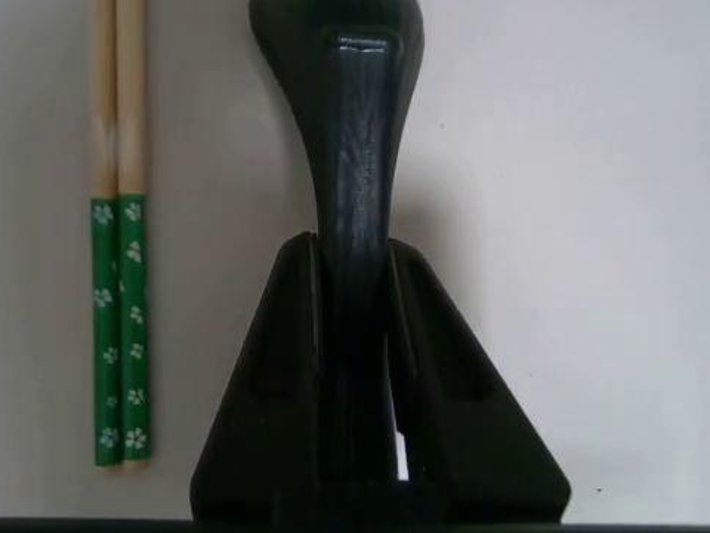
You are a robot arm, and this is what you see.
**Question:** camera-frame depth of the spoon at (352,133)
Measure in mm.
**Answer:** 111 mm

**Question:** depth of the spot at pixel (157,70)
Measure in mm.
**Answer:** 138 mm

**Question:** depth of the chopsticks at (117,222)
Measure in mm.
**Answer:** 131 mm

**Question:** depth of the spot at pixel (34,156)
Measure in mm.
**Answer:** 129 mm

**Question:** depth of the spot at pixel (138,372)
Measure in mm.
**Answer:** 129 mm

